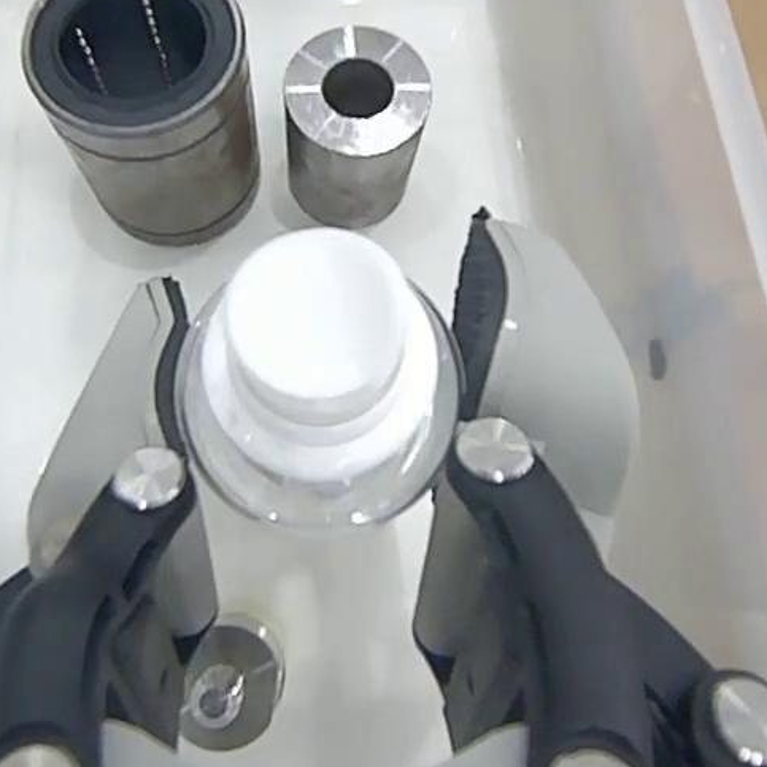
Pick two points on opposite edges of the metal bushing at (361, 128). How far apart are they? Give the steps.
Physical size ≈ 3.5 cm
Edges: (286, 128), (426, 128)
Apparent size = 426 − 286 = 140 px
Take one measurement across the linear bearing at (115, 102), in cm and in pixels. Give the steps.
Physical size ≈ 4.6 cm
Edges: (43, 111), (248, 88)
Apparent size = √((248 − 43)² + (111 − 88)²) = 206 px
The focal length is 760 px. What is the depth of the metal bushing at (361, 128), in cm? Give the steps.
Depth = focal length × physical size / apparent size = 760 × 3.5 / 140 = 19.0 cm
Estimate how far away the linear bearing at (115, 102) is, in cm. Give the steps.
Depth = focal length × physical size / apparent size = 760 × 4.6 / 206 = 17.0 cm
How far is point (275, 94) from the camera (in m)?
0.252
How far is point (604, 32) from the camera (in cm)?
18.9
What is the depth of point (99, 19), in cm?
19.0
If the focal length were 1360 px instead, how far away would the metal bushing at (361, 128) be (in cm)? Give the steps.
Depth = focal length × physical size / apparent size = 1360 × 3.5 / 140 = 34.0 cm
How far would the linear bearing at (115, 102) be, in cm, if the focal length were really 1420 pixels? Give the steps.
Depth = focal length × physical size / apparent size = 1420 × 4.6 / 206 = 31.7 cm
